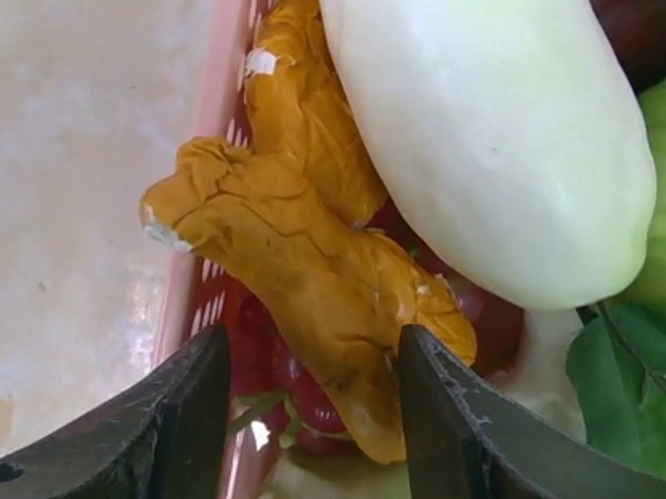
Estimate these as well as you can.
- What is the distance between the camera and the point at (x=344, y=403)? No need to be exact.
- 15 centimetres
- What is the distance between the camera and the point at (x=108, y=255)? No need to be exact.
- 23 centimetres
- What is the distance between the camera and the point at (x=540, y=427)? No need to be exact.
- 9 centimetres
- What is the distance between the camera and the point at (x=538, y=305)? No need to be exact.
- 15 centimetres
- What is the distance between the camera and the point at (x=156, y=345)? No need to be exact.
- 23 centimetres
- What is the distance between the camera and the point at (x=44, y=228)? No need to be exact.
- 23 centimetres
